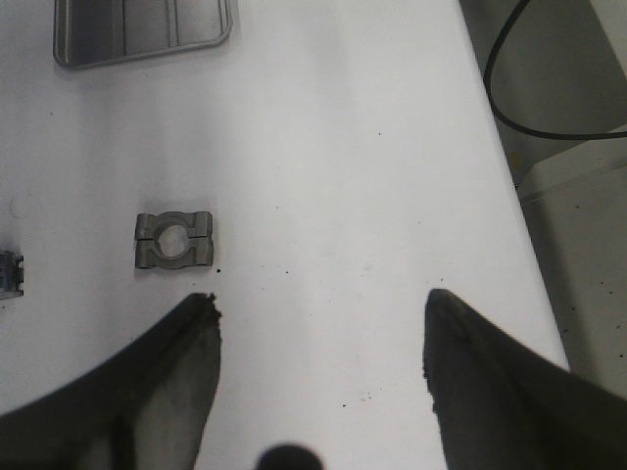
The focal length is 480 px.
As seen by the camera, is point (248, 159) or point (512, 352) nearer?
point (512, 352)

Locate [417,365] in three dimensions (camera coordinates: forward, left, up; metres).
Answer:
(0.307, -0.066, -0.097)

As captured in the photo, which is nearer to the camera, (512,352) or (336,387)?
(512,352)

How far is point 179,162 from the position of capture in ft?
1.185

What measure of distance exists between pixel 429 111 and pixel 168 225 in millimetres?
207

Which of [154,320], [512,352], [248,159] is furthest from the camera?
[248,159]

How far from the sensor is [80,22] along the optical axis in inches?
15.88

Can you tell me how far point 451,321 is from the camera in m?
0.104

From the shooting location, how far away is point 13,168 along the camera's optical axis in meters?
0.371

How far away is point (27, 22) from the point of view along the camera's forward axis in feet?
1.347

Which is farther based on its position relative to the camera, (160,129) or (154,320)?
(160,129)

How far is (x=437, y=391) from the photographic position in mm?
108

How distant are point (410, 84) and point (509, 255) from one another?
0.144 metres

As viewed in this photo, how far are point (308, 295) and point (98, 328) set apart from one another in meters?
0.145

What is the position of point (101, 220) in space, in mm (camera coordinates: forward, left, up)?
(353, 156, -6)

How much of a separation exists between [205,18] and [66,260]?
0.714 feet

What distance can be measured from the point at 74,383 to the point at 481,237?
29.1 centimetres

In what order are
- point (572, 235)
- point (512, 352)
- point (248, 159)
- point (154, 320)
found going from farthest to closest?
point (572, 235), point (248, 159), point (154, 320), point (512, 352)

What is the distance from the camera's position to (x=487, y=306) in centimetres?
31.3

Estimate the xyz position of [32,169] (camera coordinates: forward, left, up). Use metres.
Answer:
(0.370, 0.215, 0.033)

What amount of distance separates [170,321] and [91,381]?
0.077 feet

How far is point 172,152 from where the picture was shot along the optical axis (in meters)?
0.364

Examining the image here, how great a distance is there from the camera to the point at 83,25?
0.402m
